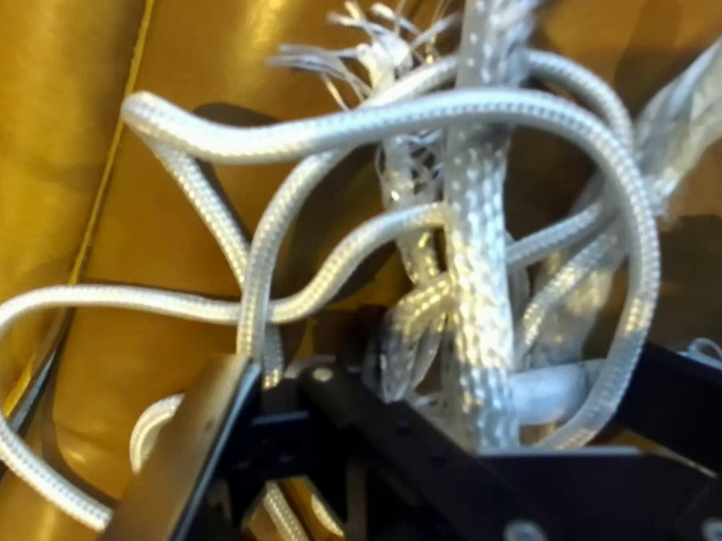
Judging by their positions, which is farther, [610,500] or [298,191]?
[298,191]

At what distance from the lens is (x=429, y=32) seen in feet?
0.43

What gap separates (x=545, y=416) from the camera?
0.13 meters

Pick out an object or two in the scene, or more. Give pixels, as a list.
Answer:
- thin cord (335, 134)
- thick rope (479, 315)

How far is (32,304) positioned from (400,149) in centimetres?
11.4

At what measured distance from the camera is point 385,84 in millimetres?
135

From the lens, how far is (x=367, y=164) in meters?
0.14

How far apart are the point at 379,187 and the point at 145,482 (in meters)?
0.09

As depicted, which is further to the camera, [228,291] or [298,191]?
[228,291]

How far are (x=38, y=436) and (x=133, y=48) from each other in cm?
12.8

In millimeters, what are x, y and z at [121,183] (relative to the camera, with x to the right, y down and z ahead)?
(-69, -25, 165)

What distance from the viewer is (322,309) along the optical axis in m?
0.16

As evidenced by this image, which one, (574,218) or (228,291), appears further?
(228,291)

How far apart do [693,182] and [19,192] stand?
0.18 metres

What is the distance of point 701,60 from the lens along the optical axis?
0.12m

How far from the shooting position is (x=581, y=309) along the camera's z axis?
5.35 inches

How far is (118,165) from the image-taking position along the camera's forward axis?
0.16 metres

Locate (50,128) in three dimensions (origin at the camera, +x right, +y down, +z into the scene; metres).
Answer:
(-0.088, -0.040, 0.163)
